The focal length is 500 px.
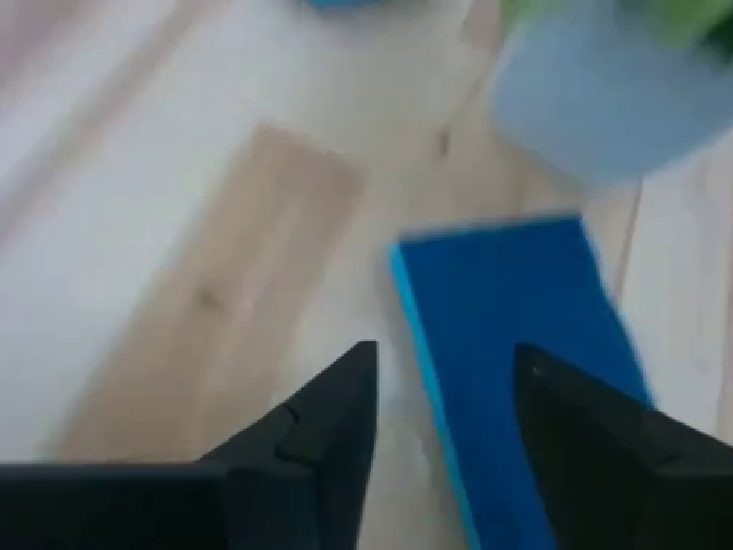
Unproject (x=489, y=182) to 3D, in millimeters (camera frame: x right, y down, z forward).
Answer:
(45, -33, 178)

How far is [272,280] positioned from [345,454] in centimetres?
8.4

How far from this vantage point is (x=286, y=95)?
176 millimetres

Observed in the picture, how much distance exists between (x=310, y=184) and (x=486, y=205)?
61 millimetres

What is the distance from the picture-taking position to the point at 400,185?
17.0cm

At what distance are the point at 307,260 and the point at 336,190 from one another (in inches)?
1.08

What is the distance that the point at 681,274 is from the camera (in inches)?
7.01

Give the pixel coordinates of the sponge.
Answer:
(523, 330)

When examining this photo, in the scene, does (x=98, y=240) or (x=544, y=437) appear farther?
(x=98, y=240)

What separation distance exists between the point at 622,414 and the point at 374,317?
0.089m

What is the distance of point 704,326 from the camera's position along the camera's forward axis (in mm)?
173

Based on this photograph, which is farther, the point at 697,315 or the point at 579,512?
the point at 697,315

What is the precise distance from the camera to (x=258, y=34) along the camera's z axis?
7.16 inches

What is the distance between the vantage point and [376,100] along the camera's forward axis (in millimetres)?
182

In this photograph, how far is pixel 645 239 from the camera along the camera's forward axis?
180mm

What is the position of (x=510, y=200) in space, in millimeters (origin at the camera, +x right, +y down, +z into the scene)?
(52, -27, 177)

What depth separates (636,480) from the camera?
0.059m

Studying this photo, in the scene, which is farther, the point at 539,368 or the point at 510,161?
the point at 510,161
